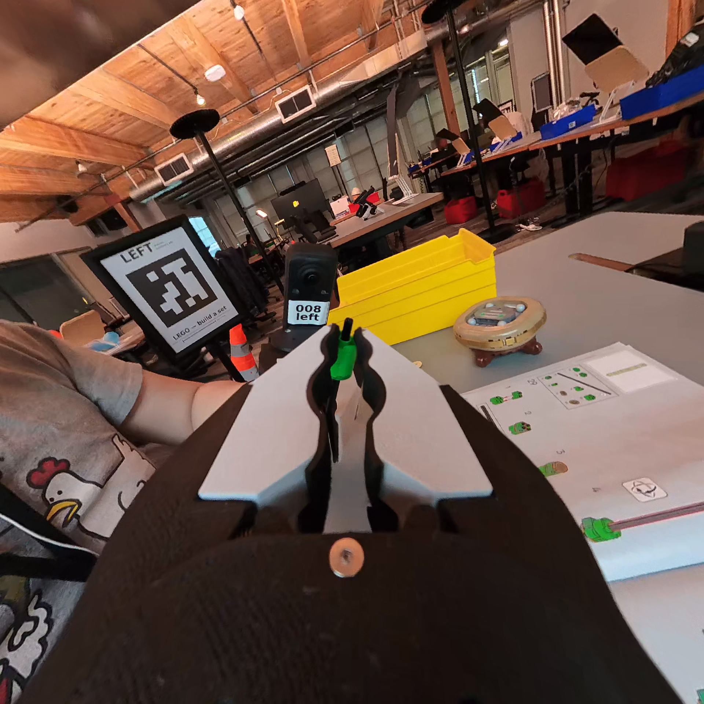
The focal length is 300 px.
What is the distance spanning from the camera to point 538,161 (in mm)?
3628

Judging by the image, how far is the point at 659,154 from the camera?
232.9cm

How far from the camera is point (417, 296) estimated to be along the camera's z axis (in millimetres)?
457

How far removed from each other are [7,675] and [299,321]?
1.076 ft

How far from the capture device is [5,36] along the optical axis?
2.03 m

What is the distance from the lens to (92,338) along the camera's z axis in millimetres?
2267

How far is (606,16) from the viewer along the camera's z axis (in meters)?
4.37

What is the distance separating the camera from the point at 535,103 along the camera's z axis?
325.4cm

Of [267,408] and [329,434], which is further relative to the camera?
[329,434]

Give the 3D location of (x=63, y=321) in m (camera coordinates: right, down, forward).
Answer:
(-4.856, -0.516, 4.980)

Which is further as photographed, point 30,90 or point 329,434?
point 30,90

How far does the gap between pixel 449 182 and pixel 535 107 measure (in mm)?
1485

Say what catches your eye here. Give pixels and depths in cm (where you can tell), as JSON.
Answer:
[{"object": "yellow bin", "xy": [415, 285], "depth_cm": 44.8}, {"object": "rod", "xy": [345, 327], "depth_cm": 14.4}, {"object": "green sleeve", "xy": [343, 360]}]

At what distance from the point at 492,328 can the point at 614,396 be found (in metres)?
0.12

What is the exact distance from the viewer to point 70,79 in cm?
216.0

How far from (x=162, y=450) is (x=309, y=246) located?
37.6cm

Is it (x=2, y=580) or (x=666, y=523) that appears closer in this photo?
(x=666, y=523)

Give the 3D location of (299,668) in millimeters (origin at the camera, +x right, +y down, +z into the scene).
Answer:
(-7, 42, 39)
